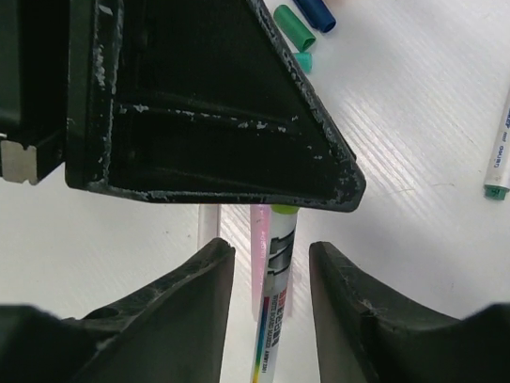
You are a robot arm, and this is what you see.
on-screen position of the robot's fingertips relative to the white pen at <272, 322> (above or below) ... Above
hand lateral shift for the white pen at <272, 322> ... Right by 1 mm
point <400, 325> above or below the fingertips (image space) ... Below
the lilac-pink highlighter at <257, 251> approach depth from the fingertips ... 51 mm
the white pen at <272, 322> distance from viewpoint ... 149 mm
